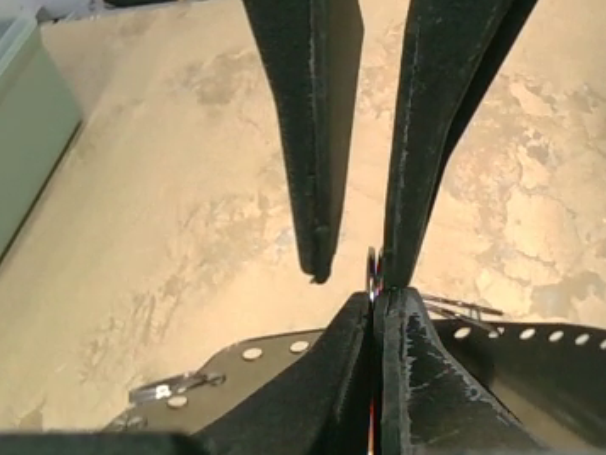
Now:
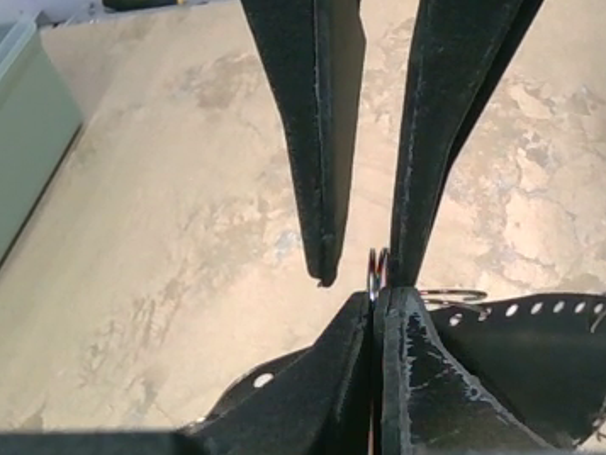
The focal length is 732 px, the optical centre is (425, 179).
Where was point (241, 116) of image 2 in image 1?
[242, 113]
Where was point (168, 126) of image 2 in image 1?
[169, 122]
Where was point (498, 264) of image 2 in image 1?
[498, 261]
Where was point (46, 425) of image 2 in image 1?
[46, 422]
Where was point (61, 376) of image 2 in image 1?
[61, 372]
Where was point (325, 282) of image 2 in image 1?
moved
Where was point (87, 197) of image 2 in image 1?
[87, 194]
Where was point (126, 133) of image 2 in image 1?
[126, 129]
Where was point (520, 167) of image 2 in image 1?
[521, 164]
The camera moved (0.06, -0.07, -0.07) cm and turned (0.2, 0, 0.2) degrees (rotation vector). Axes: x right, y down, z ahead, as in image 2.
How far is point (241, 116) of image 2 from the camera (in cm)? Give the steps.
Same point in image 1: (242, 113)
Lens distortion: small
With the camera's turn undone = (242, 113) rotated by (-0.2, 0, -0.2) degrees = (242, 116)
Disparity in x = 242 - 241 = 1 px, too small to triangulate
Estimated depth ~ 66.7 cm
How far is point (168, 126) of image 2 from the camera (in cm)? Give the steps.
Same point in image 1: (169, 122)
Lens distortion: small
With the camera's turn undone = (169, 122) rotated by (-0.2, 0, -0.2) degrees = (169, 125)
Disparity in x = 169 - 168 = 1 px, too small to triangulate
Estimated depth ~ 68.4 cm
